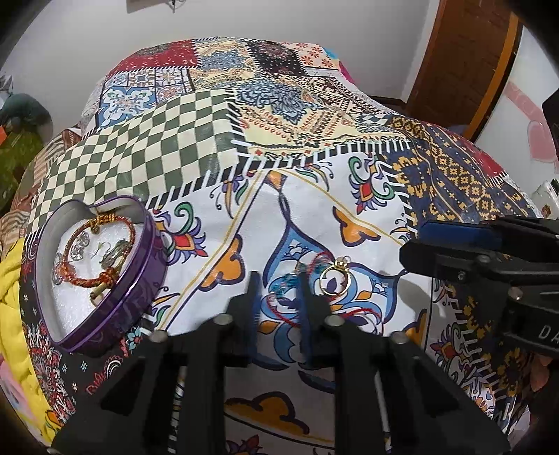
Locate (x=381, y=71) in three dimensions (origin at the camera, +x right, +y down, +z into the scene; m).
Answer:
(0.892, -1.358, 1.375)

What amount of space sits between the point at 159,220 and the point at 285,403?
0.447 ft

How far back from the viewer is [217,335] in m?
0.069

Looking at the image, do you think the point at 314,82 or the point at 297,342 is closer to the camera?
the point at 297,342

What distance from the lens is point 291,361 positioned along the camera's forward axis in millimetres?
92

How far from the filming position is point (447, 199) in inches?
6.48

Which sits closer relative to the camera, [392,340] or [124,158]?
[392,340]

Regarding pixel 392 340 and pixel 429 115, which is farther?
pixel 429 115

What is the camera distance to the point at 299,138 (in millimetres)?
166

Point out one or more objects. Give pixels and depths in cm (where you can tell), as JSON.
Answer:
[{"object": "wooden door", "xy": [465, 60]}, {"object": "yellow cloth", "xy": [11, 280]}, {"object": "gold ring", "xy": [334, 278]}, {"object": "purple heart-shaped tin", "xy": [140, 291], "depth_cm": 9.1}, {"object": "patchwork bedspread", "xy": [314, 123], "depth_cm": 18.6}, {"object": "red string bracelet", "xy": [316, 261]}]

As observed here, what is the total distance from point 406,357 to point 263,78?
1.713ft

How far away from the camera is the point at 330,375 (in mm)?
88

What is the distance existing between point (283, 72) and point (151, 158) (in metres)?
0.471

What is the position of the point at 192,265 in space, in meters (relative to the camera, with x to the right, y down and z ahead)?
(-0.053, 0.024, 0.119)

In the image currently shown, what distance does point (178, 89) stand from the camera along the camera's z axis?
0.351m

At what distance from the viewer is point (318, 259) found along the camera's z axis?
129 millimetres

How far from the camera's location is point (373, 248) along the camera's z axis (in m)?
0.138
